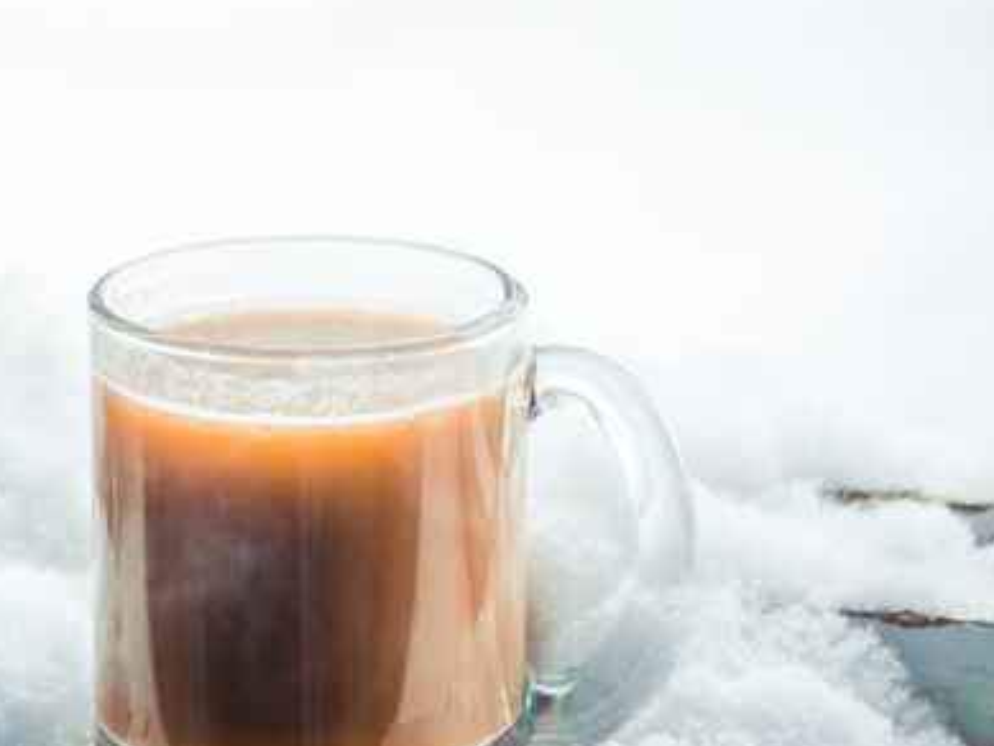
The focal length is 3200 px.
depth of the clear glass handle = 61.6cm
the glass mug depth from viewpoint = 57.2cm
depth to the mug rim = 56.8cm
nearer of the brown coffee and pixel <72, 238> = the brown coffee
pixel <328, 402> camera distance = 57.1cm
pixel <54, 548> camera distance = 66.5cm
